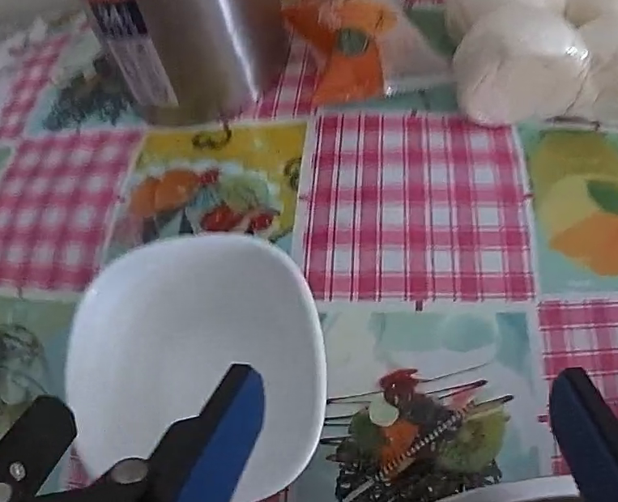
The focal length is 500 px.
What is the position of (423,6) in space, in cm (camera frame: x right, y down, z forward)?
(8.4, -19.4, 35.3)

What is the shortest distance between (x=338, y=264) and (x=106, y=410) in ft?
0.454

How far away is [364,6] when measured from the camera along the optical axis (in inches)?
11.59

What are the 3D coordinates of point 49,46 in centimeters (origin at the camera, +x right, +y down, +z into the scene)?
(-25.9, -18.9, 40.4)

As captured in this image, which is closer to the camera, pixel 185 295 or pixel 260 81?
pixel 185 295

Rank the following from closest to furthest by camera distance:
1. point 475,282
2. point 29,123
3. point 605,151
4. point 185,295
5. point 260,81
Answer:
1. point 185,295
2. point 475,282
3. point 605,151
4. point 260,81
5. point 29,123

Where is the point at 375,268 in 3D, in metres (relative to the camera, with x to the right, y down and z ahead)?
(0.034, 0.009, 0.258)

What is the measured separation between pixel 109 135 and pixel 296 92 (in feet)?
0.455

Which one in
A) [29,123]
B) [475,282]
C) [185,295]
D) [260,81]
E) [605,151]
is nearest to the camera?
[185,295]

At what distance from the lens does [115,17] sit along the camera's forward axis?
0.246 meters

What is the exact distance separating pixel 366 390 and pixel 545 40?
0.206 m

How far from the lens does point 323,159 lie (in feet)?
0.968

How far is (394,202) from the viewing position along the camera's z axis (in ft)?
0.895

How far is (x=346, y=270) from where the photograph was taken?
0.260 meters

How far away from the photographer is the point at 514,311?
0.777ft

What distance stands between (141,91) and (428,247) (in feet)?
0.679

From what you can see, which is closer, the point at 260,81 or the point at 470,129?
the point at 470,129

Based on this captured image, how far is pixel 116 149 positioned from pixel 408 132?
20.0 cm

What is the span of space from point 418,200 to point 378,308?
67 mm

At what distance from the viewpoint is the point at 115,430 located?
0.193 meters

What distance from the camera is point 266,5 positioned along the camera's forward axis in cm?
29.3

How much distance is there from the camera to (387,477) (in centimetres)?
21.1
